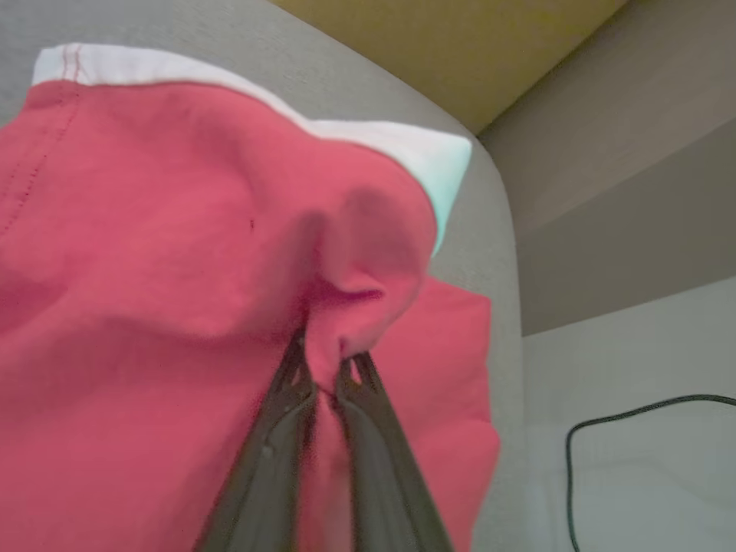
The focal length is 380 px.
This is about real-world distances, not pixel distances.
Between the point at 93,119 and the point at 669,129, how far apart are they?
1.337 feet

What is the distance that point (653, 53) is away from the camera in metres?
0.37

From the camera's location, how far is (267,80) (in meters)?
0.28

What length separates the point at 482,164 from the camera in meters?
0.44

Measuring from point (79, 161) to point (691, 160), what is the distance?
41.6 cm

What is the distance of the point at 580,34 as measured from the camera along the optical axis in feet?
1.28

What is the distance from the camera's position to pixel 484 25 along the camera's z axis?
1.249 ft

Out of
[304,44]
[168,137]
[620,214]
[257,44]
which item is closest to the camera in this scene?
[168,137]

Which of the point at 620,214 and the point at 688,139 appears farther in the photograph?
the point at 620,214

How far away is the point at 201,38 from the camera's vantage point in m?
0.26

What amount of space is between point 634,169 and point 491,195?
119 millimetres

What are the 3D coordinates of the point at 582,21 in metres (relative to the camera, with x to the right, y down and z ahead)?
(0.195, -0.232, 0.380)

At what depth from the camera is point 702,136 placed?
0.32m

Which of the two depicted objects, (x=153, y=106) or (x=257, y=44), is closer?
(x=153, y=106)

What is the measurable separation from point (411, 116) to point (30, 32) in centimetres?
29.9

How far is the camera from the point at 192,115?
11.8 centimetres

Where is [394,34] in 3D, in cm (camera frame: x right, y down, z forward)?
(2.4, -23.6, 39.0)

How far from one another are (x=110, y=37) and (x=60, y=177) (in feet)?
0.52

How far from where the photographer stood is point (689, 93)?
1.093ft

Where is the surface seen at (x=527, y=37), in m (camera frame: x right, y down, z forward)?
(0.150, -0.226, 0.392)

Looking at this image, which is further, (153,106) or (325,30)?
(325,30)

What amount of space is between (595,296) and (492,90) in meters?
0.27

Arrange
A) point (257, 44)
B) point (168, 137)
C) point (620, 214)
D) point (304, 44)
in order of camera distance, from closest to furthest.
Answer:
point (168, 137) → point (257, 44) → point (304, 44) → point (620, 214)
